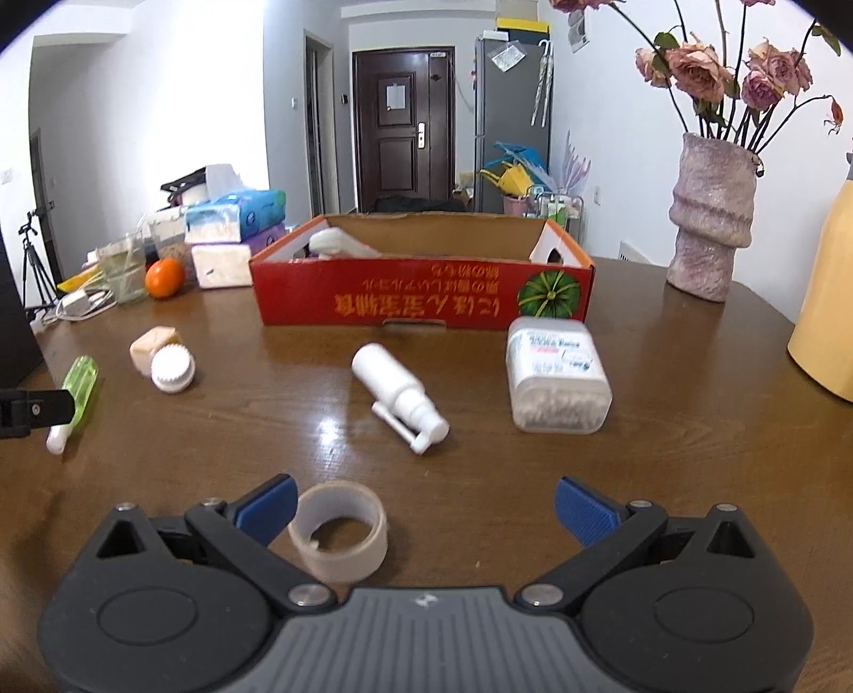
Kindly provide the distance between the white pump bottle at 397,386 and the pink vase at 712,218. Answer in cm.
Approximately 48.9 cm.

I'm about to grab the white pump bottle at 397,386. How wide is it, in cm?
Approximately 3.7 cm.

